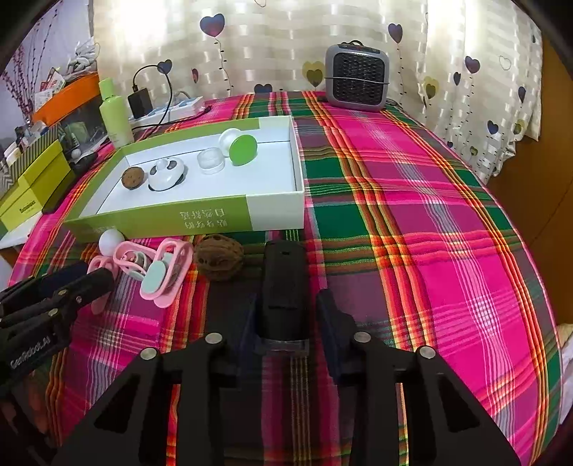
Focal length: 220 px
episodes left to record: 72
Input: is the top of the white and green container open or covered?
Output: open
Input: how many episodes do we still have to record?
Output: There are 72 episodes left to record.
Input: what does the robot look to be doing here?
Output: picking up small objects
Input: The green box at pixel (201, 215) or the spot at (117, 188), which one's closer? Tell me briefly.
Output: The closer one is the green box at pixel (201, 215).
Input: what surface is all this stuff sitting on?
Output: It's on a table covered with a colourful plaid tablecloth.
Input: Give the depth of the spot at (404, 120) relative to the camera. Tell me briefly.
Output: 333 millimeters, roughly.
